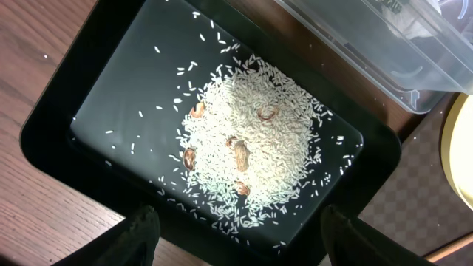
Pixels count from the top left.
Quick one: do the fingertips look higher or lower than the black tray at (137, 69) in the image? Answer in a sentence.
In the image, the fingertips appear lower than the black tray at (137, 69).
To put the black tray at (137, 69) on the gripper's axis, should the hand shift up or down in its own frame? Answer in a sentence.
In the gripper's own frame, pointing straight at the black tray at (137, 69) requires the gripper to move up.
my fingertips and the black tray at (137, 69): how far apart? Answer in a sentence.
The distance separating the black tray at (137, 69) from the fingertips is 0.173 metres.
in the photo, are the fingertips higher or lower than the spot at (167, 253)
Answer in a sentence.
In the photo, the fingertips appear higher than the spot at (167, 253).
